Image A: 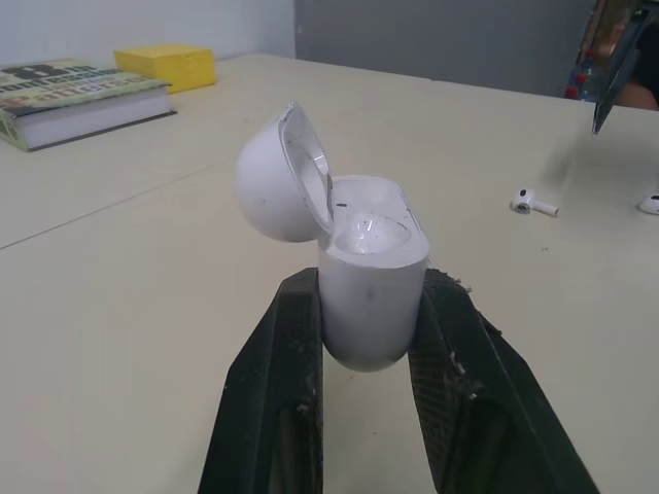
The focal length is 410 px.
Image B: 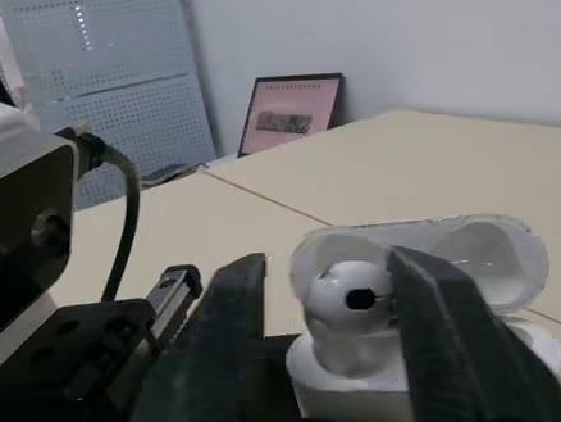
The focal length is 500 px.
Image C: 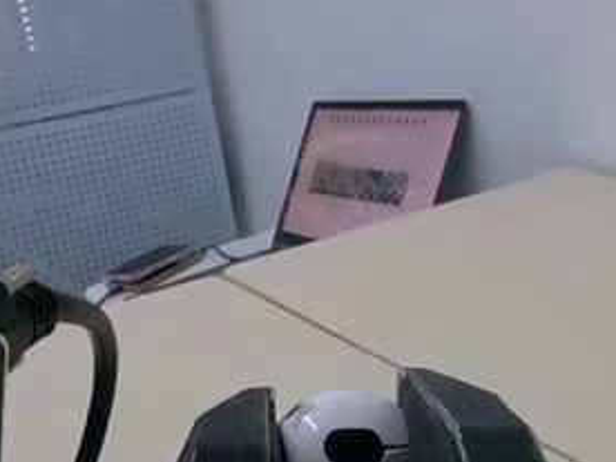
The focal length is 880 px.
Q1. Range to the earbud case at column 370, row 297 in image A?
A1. 72 millimetres.

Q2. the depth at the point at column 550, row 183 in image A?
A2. It's 327 millimetres away.

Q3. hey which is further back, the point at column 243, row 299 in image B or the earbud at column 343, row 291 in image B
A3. I think the earbud at column 343, row 291 in image B.

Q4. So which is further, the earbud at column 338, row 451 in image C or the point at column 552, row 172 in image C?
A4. The point at column 552, row 172 in image C is further.

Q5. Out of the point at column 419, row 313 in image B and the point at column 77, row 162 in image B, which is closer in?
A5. The point at column 419, row 313 in image B is closer.

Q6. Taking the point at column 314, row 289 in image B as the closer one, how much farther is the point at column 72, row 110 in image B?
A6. by 1057 millimetres

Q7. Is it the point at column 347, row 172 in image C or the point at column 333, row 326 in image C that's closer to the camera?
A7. The point at column 333, row 326 in image C, by the look of it.

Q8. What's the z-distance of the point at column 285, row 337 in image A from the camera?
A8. 67 millimetres or so.

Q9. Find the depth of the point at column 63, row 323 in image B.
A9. 129 millimetres.

